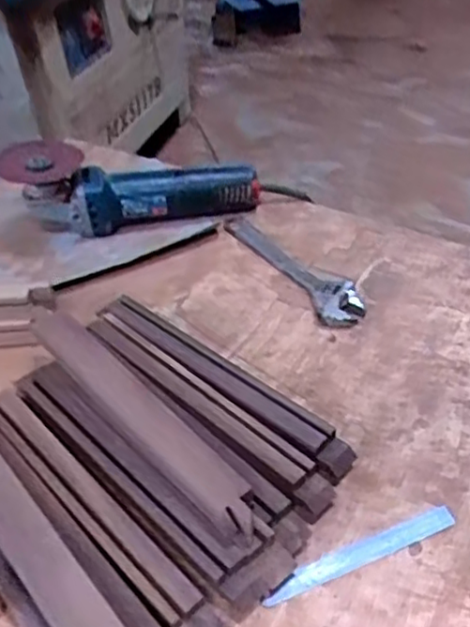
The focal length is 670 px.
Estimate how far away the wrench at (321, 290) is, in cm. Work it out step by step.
Opposite edges: (239, 216), (353, 325)
Real span parallel to the image plane ≈ 18.2 cm
Apparent span = sqrt((353 - 239)^2 + (325 - 216)^2) = 158 px
Depth = focal length * real span / apparent span = 670 * 18.2 / 158 = 77.2 cm
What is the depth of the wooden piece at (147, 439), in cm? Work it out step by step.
Opposite edges: (38, 315), (253, 532)
Real span parallel to the image plane ≈ 25.7 cm
Apparent span = sqrt((253 - 38)^2 + (532 - 315)^2) = 305 px
Depth = focal length * real span / apparent span = 670 * 25.7 / 305 = 56.5 cm
